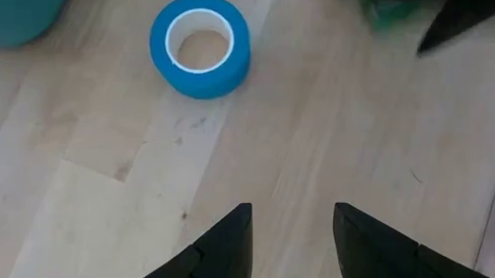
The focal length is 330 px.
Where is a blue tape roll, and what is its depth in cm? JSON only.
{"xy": [199, 11], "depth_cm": 20.6}
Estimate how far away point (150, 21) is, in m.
0.230
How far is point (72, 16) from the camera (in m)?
0.230
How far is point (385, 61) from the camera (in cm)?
22.6
